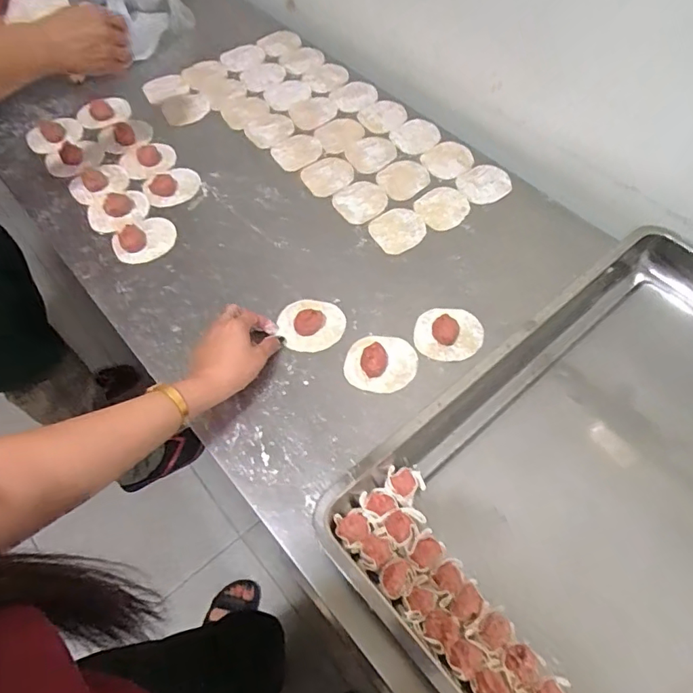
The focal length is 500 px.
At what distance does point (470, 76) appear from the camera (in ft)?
3.622

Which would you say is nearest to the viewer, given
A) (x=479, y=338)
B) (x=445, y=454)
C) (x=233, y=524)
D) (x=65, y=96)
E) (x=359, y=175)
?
(x=445, y=454)

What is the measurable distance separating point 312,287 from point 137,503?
2.927 feet

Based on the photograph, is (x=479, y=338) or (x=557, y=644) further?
(x=479, y=338)

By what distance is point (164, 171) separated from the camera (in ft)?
2.580

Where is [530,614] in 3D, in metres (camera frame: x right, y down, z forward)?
(0.171, 0.249, 0.443)

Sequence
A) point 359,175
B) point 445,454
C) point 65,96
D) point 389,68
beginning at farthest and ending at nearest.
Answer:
point 389,68 > point 65,96 > point 359,175 > point 445,454

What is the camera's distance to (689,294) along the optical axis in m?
0.614

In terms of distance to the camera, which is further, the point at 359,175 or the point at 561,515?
the point at 359,175

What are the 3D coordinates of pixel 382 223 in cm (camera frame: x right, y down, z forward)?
(5.2, -17.2, 70.5)

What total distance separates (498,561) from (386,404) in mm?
199

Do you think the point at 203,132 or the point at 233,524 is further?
the point at 233,524

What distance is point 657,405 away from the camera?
55.8 centimetres

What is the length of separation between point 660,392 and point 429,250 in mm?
338

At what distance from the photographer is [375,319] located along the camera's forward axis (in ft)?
2.051

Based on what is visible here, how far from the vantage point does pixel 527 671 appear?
1.262 ft

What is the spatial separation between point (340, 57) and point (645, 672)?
1.141 m

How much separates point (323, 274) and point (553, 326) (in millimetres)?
302

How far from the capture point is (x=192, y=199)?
75.6 centimetres

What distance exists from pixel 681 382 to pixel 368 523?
41.7 cm

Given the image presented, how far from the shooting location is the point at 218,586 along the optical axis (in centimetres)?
116.6

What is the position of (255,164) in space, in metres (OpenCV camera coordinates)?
(-0.139, -0.280, 0.793)

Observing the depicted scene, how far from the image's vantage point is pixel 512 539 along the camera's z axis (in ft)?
1.566
